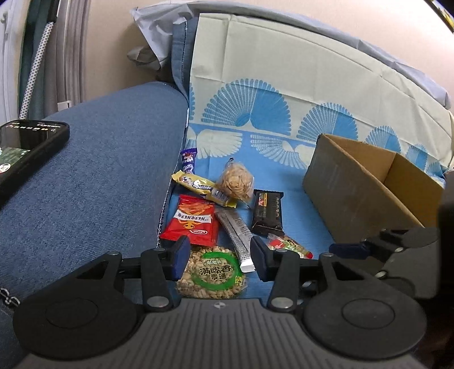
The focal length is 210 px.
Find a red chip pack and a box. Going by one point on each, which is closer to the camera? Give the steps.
Red chip pack: at (194, 220), depth ≈ 29.1 cm
Box: at (363, 188), depth ≈ 25.6 cm
Depths: 25.6 < 29.1
Closer to the camera: box
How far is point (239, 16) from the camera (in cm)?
49.7
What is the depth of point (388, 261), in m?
0.119
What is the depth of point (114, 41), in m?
0.608
